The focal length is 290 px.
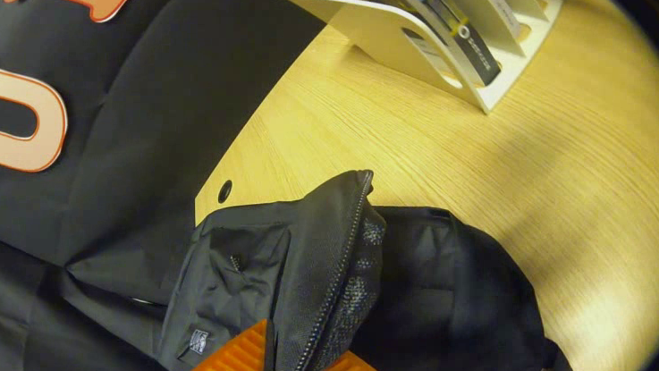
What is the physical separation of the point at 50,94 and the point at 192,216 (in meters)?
0.557

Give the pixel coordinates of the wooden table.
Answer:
[547, 176]

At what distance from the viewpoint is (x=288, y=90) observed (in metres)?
0.556

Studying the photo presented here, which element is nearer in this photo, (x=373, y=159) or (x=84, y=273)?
(x=373, y=159)

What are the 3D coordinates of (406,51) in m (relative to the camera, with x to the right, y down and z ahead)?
(0.084, -0.151, 0.252)

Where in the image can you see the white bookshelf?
(477, 1)

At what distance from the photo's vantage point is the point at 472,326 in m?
0.143

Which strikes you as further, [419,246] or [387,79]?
[387,79]

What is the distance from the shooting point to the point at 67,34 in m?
0.291

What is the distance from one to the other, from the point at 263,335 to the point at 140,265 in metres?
0.913

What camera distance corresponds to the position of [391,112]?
334 mm

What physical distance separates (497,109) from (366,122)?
0.170m

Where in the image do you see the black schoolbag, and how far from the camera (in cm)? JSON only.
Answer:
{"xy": [412, 301], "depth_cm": 17.4}

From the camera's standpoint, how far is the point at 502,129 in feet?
0.740

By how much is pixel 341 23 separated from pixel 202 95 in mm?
384

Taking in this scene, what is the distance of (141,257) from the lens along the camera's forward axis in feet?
2.483

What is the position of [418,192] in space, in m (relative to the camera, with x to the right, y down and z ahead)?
(0.085, 0.006, 0.262)

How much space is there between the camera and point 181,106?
21.22 inches

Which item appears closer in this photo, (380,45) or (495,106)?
(495,106)

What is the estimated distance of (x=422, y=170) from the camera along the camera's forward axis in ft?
0.888
